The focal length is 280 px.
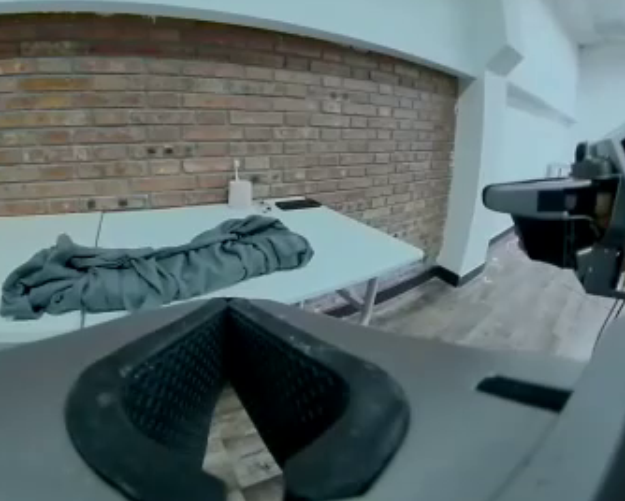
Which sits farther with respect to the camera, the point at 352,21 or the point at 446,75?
the point at 446,75

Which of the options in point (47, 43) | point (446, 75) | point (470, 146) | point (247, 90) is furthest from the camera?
point (470, 146)

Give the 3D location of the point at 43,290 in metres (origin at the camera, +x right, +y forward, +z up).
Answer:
(-0.393, 0.317, -0.093)

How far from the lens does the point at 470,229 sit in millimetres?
1967

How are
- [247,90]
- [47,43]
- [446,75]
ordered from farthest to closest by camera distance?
[446,75] > [247,90] > [47,43]

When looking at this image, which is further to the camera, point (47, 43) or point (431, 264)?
point (431, 264)

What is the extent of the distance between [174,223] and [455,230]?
190.9 centimetres

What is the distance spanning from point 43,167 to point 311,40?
1141 millimetres

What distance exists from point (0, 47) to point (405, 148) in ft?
6.14

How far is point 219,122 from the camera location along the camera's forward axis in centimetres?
88.5

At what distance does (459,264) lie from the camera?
2.09 m

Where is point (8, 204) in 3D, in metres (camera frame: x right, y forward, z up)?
(-0.944, 0.559, 0.075)

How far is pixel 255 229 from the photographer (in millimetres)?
646

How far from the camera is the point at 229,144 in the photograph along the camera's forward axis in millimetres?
941

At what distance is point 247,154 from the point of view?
1000 mm

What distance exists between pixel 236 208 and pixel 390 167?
3.024 feet

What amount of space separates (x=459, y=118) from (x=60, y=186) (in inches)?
88.90

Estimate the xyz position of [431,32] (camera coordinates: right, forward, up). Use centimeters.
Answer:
(69.9, 120.5, 104.7)

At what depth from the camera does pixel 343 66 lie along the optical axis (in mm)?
1110

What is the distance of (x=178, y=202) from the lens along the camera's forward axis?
914 mm

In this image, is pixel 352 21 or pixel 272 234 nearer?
pixel 272 234

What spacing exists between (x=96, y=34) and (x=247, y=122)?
625mm

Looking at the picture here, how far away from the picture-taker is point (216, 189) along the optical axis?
3.218 ft
